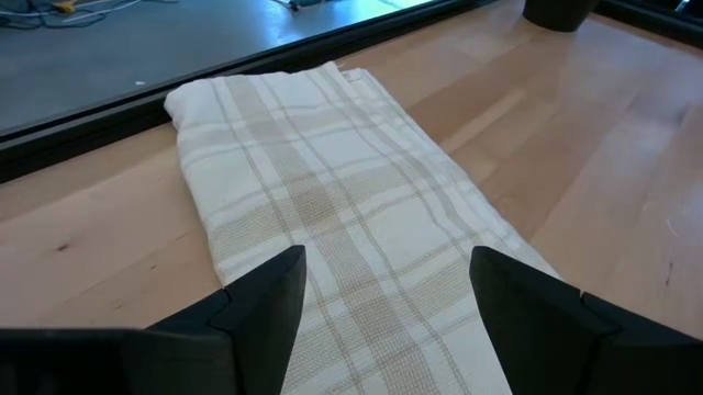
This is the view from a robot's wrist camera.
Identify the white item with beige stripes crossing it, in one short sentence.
It is a folded plaid cloth.
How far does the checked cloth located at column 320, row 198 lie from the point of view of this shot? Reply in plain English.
The estimated depth of the checked cloth located at column 320, row 198 from the camera is 0.226 meters.
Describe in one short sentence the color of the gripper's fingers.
The gripper's fingers are black.
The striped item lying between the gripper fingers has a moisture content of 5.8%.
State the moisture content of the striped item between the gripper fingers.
5.8%
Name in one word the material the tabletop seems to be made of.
Wood
